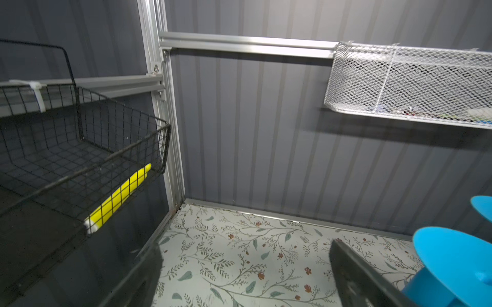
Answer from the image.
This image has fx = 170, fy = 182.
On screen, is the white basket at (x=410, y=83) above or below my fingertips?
above
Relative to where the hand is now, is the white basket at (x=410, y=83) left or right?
right
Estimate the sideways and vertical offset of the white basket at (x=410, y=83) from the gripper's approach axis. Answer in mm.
308 right, then 54 up
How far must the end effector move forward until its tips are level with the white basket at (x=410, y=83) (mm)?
273
